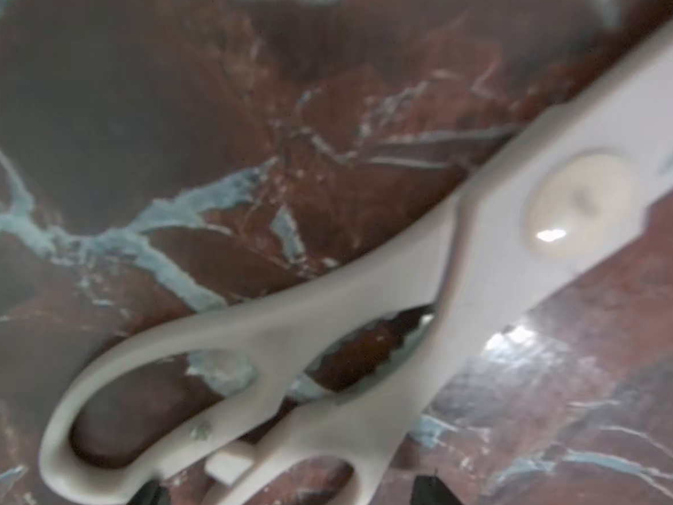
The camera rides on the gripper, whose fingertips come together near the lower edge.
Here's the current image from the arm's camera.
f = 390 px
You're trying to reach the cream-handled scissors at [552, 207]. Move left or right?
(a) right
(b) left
a
